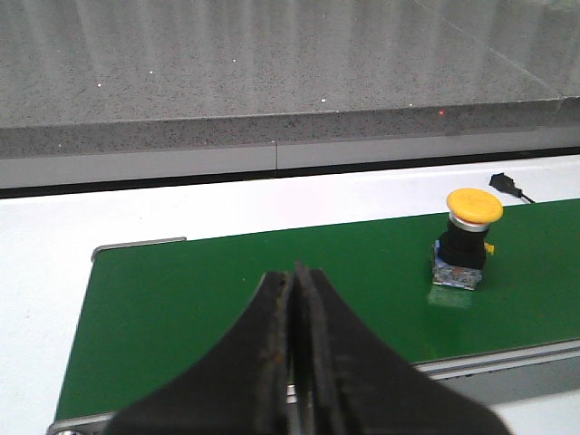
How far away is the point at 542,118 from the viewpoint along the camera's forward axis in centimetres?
61.0

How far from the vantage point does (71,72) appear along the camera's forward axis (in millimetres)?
633

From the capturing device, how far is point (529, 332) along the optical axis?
31.9cm

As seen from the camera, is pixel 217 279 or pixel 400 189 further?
pixel 400 189

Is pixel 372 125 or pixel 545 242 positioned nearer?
pixel 545 242

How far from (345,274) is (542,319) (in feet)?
0.48

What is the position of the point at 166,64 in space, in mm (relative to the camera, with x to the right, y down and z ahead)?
(-186, -198, 666)

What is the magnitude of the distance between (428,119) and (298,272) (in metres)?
0.51

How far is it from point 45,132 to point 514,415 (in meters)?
0.54

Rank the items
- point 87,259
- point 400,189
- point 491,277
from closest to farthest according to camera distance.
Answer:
point 491,277, point 87,259, point 400,189

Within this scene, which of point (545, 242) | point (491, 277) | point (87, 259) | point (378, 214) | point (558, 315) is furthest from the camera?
point (378, 214)

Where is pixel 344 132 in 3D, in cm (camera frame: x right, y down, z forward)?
(7.0, -8.3, 57.4)

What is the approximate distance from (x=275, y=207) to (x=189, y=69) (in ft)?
0.86

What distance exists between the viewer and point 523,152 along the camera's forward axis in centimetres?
65.2

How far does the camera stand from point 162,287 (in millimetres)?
353

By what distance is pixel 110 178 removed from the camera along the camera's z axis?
22.63 inches

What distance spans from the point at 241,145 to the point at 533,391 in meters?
0.40

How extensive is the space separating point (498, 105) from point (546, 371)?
351 millimetres

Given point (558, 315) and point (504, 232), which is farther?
point (504, 232)

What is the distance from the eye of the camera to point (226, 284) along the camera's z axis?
0.36 metres

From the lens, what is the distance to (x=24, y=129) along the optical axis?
0.51m

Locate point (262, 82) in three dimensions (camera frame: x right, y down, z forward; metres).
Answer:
(-0.040, -0.161, 0.621)

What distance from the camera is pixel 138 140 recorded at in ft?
1.76
